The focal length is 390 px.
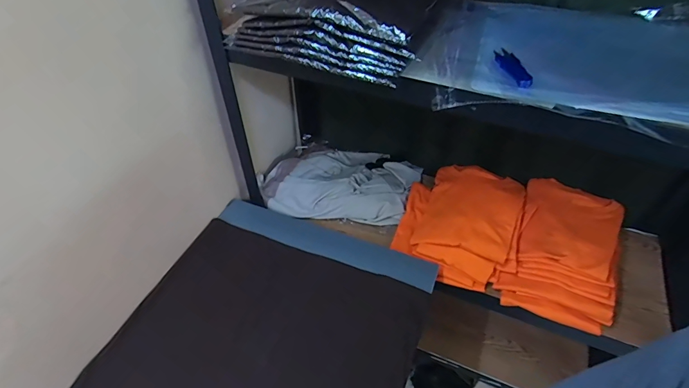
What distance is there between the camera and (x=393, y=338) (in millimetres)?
801

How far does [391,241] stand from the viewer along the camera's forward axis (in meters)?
0.931

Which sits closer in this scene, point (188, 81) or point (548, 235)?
point (188, 81)

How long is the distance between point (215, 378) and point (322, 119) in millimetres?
706

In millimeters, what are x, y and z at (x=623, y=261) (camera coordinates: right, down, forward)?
(599, 144, 830)

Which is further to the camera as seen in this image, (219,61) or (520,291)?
(520,291)

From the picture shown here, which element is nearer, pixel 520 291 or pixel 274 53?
pixel 274 53

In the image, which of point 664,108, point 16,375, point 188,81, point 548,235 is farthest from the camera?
point 548,235

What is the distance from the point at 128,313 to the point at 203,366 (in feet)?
0.574

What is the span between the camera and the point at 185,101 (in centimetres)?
74.4

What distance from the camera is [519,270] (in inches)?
31.70

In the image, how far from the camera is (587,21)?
2.007ft

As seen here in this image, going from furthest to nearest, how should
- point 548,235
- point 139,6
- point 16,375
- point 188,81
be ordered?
point 548,235 > point 188,81 > point 139,6 > point 16,375

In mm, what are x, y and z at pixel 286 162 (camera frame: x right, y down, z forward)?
(-159, -87, 1059)

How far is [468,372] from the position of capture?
1.129m

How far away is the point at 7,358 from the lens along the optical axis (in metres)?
0.525

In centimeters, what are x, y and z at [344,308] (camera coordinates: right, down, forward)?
(0.1, 24.1, 81.2)

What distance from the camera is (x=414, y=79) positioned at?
0.529 meters

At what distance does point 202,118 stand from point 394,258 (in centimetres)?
48.7

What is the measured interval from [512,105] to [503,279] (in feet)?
1.501

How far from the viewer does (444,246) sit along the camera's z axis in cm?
82.6

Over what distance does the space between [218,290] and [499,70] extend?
65.8cm

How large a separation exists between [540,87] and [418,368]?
1.207 meters
